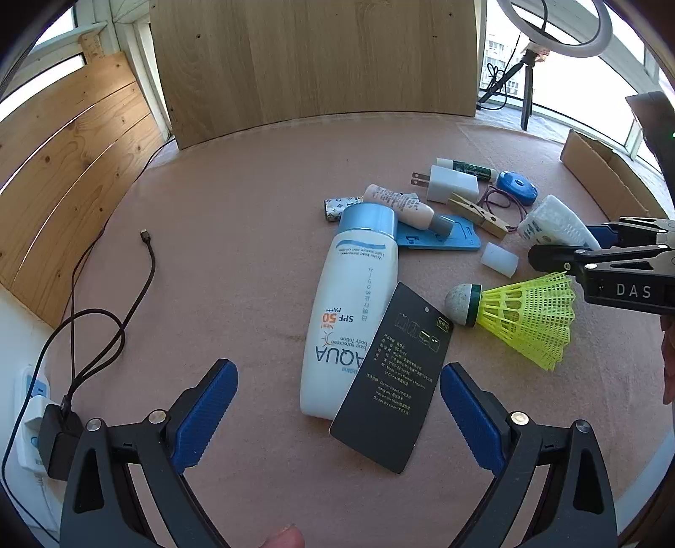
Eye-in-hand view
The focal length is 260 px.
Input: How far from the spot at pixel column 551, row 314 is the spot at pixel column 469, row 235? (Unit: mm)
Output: 102
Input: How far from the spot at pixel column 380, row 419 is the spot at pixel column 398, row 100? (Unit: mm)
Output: 450
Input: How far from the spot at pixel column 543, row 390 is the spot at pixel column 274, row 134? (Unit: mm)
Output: 433
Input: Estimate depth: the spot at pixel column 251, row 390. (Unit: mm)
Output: 144
